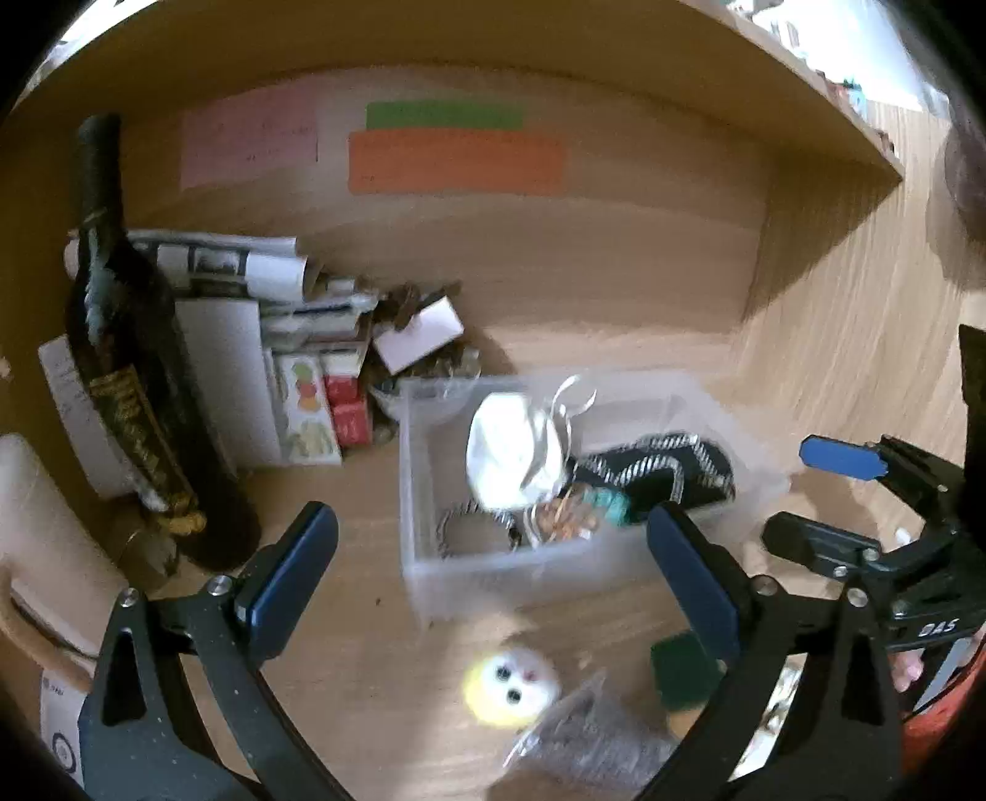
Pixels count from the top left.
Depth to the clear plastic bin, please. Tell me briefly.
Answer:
The camera is 0.299 metres from the clear plastic bin.
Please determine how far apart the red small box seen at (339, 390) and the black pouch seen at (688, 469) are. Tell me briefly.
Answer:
It comes to 0.272 metres.
